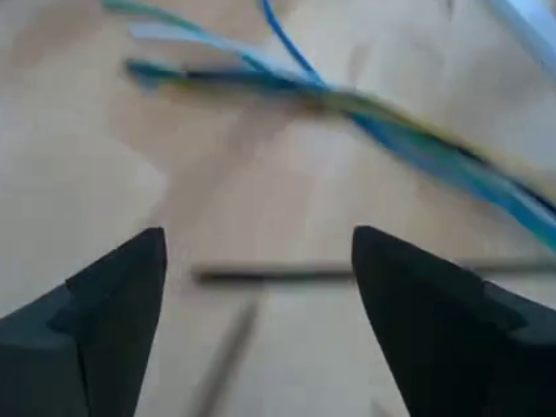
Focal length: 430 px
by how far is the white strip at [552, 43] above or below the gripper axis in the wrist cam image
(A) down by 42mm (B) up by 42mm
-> (B) up by 42mm
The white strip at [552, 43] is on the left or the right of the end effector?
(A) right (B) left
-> (A) right
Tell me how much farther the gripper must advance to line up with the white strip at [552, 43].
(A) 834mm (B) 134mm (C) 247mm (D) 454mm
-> (C) 247mm
